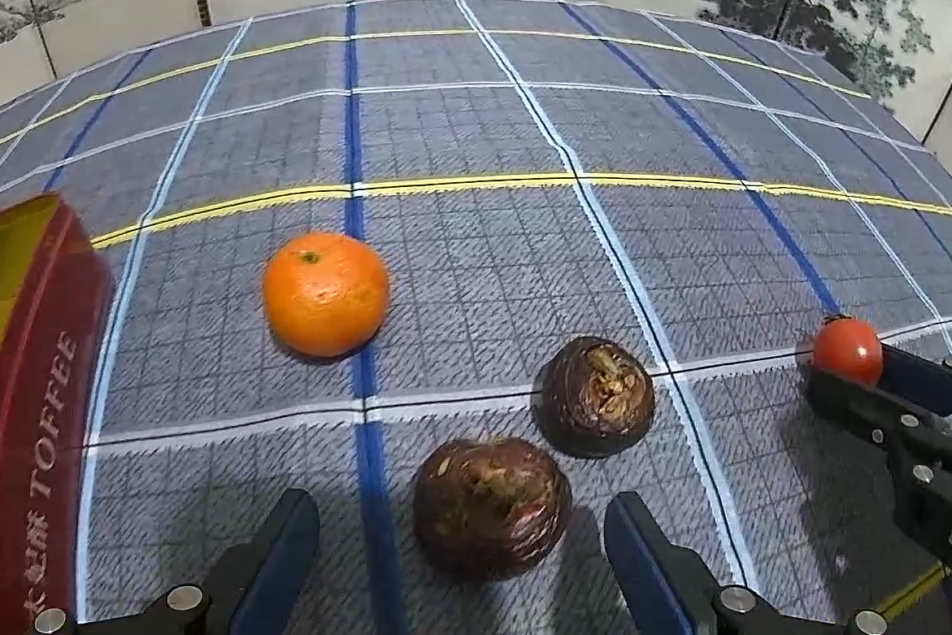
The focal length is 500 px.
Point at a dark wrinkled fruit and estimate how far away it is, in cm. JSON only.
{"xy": [491, 506], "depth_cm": 11.4}
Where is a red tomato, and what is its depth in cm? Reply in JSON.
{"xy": [848, 348], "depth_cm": 14.4}
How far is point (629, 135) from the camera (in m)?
0.252
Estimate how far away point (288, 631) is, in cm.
11.3
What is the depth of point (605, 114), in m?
0.264
